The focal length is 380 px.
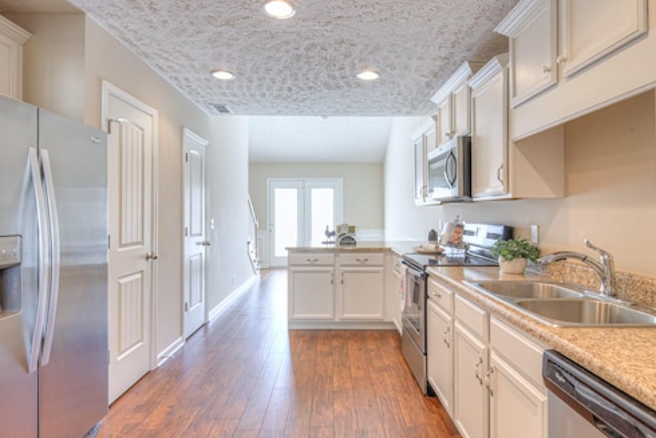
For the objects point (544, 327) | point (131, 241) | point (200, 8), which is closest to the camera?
point (544, 327)

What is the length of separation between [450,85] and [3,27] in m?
2.71

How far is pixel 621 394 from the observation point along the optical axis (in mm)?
863

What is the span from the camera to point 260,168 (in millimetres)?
8242

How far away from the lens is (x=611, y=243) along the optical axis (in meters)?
1.67

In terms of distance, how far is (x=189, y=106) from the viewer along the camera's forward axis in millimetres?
3708

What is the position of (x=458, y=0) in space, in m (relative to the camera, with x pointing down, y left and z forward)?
(-1.12, -0.67, 1.89)

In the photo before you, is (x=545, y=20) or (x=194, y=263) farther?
(x=194, y=263)

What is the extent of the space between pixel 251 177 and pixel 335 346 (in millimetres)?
5491

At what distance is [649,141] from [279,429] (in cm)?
225

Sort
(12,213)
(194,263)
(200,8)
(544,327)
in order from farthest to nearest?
(194,263) → (200,8) → (12,213) → (544,327)

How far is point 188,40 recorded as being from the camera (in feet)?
7.92

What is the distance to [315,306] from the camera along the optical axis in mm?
3868

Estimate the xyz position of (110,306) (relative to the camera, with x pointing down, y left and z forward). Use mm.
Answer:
(539, 1354, 2405)

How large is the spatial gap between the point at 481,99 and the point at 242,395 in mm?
2446

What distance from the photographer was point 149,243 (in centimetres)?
285

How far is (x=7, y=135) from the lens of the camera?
57.6 inches

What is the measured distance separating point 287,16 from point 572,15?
4.46ft

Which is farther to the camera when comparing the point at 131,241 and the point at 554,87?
the point at 131,241

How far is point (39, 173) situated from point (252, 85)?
1.96 metres

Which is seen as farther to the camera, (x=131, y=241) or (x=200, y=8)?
(x=131, y=241)

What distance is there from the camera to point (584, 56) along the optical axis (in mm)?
1331

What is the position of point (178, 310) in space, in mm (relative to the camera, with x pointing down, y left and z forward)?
(807, 1329, 3429)
